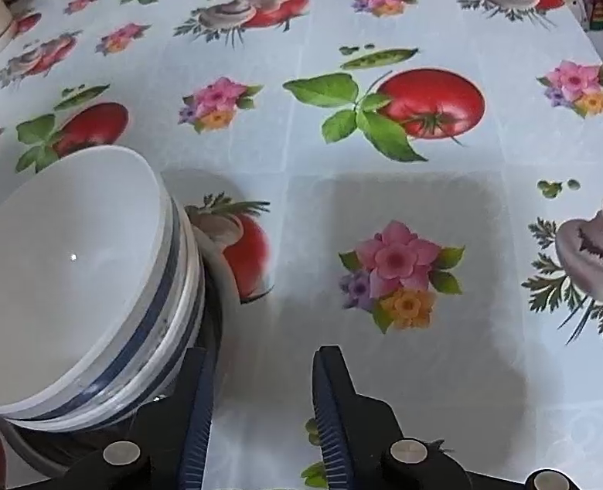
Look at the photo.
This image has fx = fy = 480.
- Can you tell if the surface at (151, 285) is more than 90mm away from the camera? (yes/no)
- Yes.
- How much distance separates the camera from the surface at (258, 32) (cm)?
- ~35.6cm.
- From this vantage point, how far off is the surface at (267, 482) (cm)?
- ~17.8cm.
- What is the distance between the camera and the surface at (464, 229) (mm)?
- ~225mm.
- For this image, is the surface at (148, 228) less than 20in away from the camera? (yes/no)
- Yes.
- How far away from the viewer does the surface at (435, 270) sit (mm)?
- ~217mm.
